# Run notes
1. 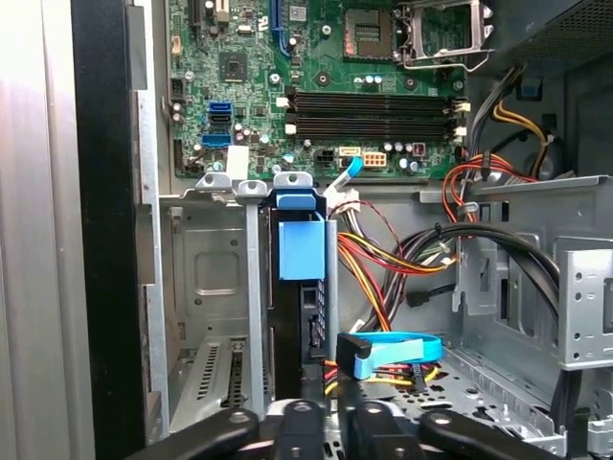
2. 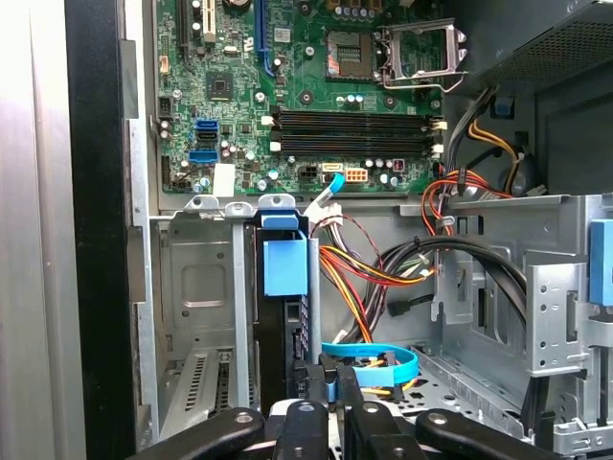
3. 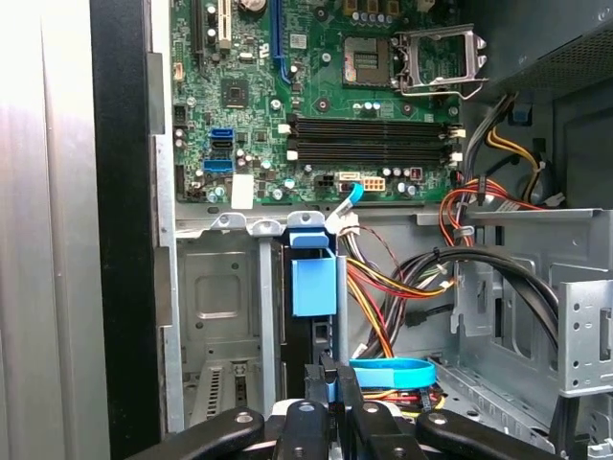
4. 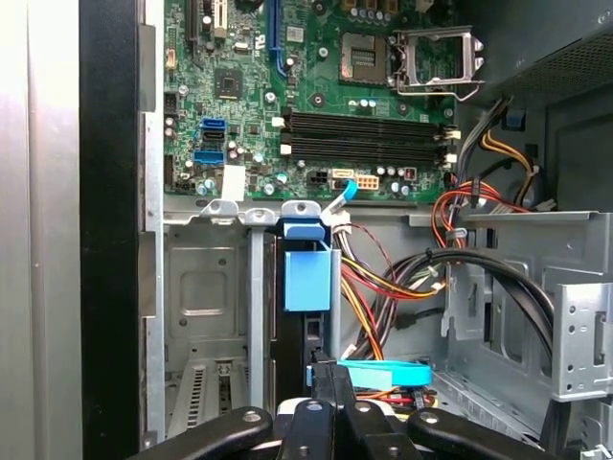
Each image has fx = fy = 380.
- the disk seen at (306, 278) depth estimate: 0.166 m.
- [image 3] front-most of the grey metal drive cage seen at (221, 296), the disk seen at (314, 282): The disk.
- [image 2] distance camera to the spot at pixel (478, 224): 0.356 m.
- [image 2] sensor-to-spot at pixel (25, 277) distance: 0.304 m.
